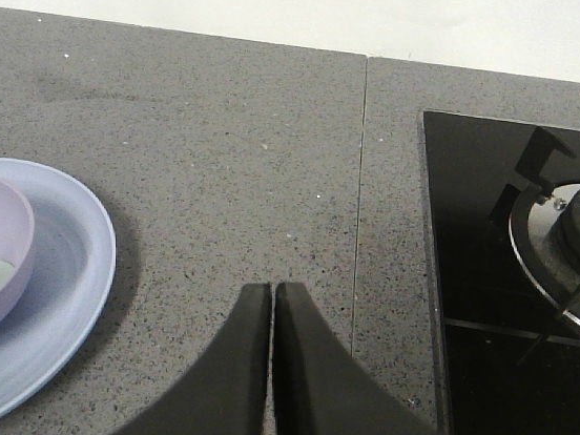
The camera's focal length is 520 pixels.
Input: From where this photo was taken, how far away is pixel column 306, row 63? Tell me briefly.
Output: About 60.2cm.
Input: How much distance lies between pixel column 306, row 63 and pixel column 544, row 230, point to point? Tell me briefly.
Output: It's about 32.0cm.
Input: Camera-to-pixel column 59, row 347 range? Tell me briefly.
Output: Close to 31.7cm.
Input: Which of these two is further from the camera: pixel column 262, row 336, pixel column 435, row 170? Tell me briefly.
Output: That's pixel column 435, row 170.
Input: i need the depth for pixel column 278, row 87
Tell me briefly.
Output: Roughly 56.4cm from the viewpoint.
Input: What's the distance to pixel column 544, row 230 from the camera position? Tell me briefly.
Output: It's 42.3cm away.
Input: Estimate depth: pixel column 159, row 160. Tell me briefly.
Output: Close to 46.8cm.
